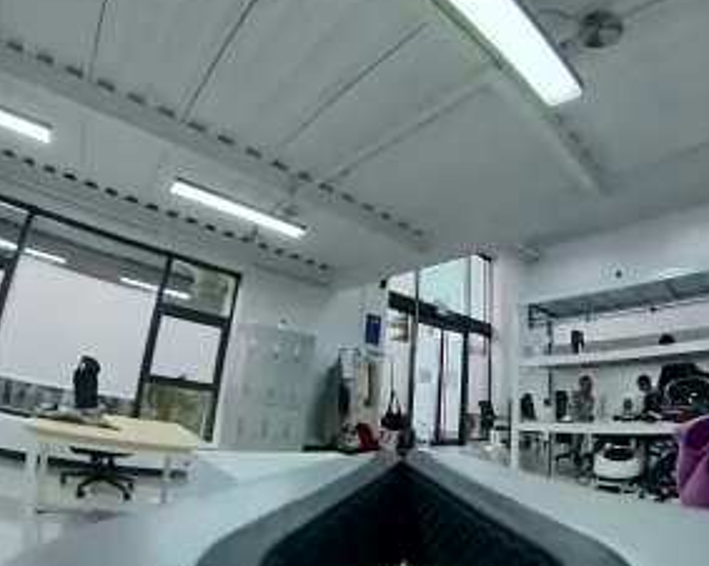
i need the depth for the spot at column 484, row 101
~212.0 cm.

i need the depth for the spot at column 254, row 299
~500.6 cm.

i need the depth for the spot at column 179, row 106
~248.4 cm.

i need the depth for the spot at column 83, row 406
~297.5 cm.

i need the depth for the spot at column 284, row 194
~314.5 cm.

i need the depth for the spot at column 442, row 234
~396.6 cm.

